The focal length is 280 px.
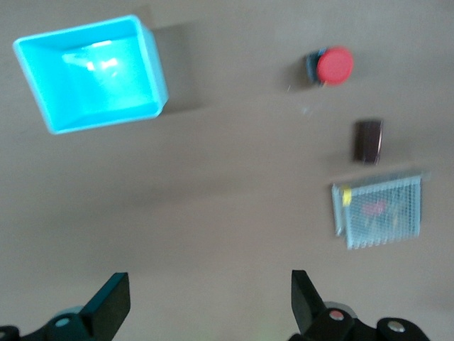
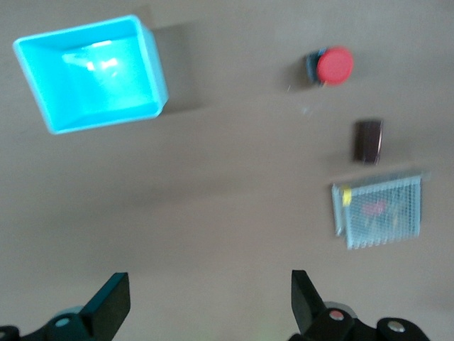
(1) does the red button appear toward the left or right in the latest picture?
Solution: right
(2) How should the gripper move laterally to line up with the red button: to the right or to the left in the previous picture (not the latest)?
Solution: right
